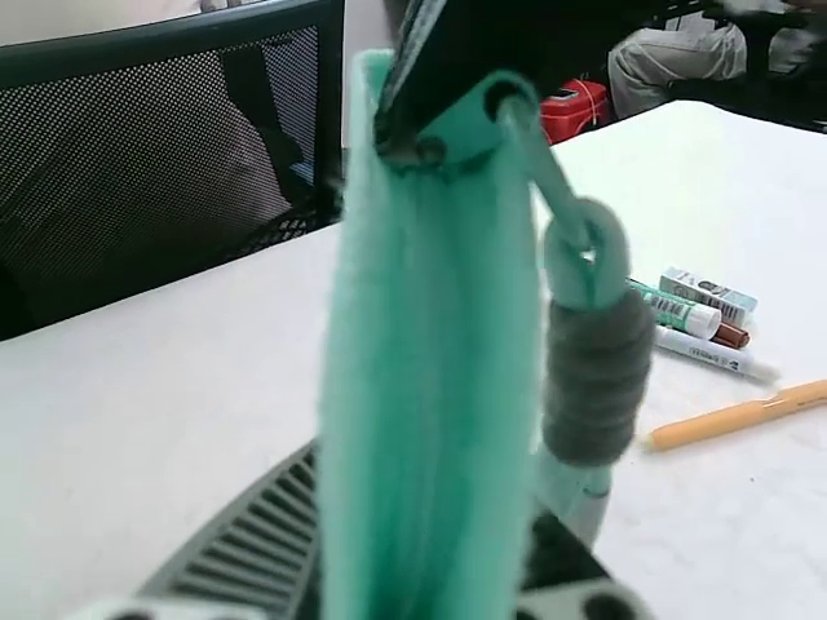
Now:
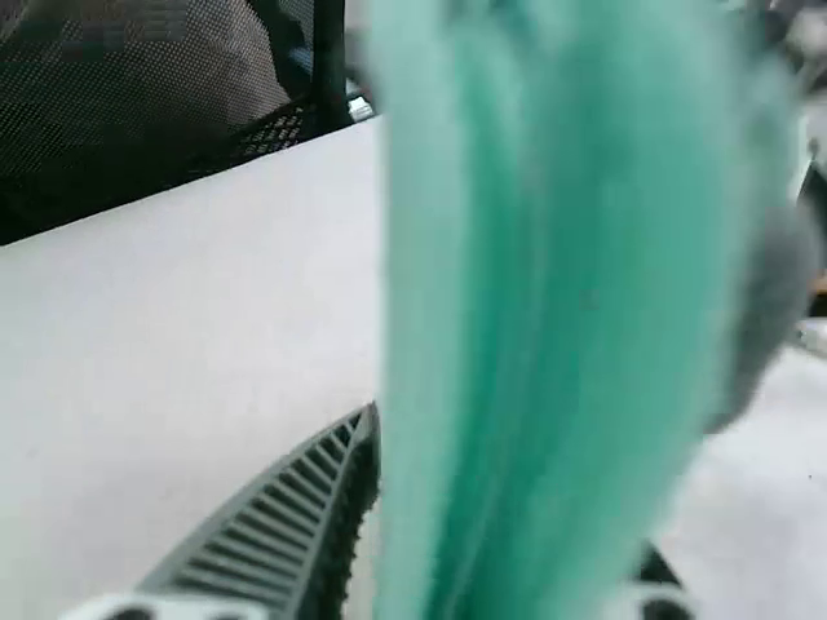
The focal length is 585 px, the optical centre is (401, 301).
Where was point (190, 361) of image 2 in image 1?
[219, 398]
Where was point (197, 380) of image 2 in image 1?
[224, 413]
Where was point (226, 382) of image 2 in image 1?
[250, 415]
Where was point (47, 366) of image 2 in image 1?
[95, 405]
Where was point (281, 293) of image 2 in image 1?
[298, 344]
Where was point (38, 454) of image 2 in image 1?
[84, 475]
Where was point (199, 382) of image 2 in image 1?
[226, 415]
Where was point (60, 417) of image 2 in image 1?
[105, 446]
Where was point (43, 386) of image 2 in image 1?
[91, 422]
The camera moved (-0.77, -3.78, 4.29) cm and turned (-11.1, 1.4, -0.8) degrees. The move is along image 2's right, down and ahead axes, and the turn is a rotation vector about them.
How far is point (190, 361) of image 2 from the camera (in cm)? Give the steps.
Same point in image 1: (219, 398)
Lens distortion: small
Without the rotation = (219, 398) rotated by (11.1, -1.4, 0.8) degrees = (205, 281)
Shift in y = 281 - 361 = -80 px
Pixels from centre = 281 - 301 = -20 px
Depth = (focal length * move down - pixels from centre * move ahead) / shift = (585 * (-3.78) - (-20) * 4.29) / (-80) = (-2211.3 - (-85.8)) / (-80) = -2125.5 / (-80) = 26.6 cm
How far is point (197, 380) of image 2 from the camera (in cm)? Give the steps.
Same point in image 1: (224, 413)
Lens distortion: small
Without the rotation = (224, 413) rotated by (11.1, -1.4, 0.8) degrees = (211, 296)
Shift in y = 296 - 380 = -84 px
Pixels from centre = 296 - 301 = -5 px
Depth = (focal length * move down - pixels from centre * move ahead) / shift = (585 * (-3.78) - (-5) * 4.29) / (-84) = (-2211.3 - (-21.45)) / (-84) = -2189.85 / (-84) = 26.1 cm
